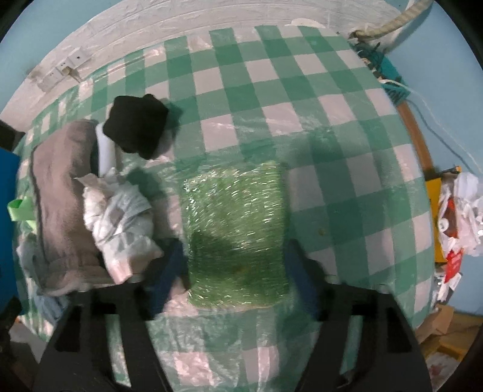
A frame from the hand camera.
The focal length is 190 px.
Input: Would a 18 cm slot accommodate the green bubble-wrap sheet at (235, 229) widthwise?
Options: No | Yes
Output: Yes
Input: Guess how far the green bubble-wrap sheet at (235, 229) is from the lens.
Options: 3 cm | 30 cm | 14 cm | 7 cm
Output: 14 cm
